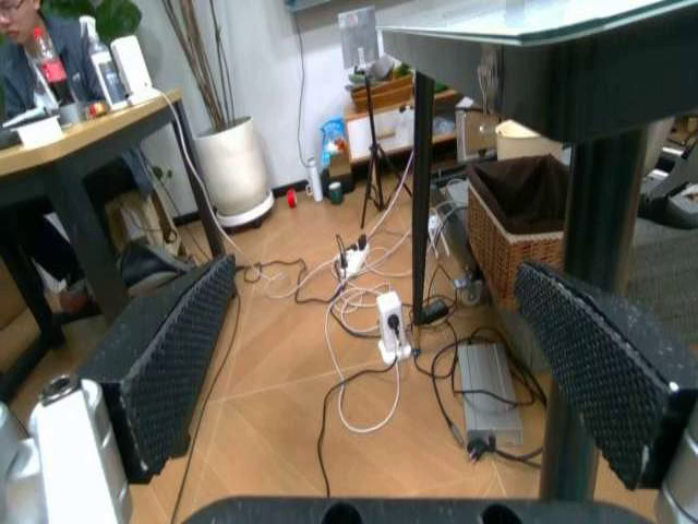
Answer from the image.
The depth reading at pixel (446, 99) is 221 cm.
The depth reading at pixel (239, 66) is 236 cm.
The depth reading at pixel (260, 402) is 117 cm.
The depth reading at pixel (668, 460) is 8 cm.
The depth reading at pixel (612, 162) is 24 cm.
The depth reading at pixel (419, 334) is 116 cm.
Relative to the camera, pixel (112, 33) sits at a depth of 198 cm.
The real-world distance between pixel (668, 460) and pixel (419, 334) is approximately 110 cm.
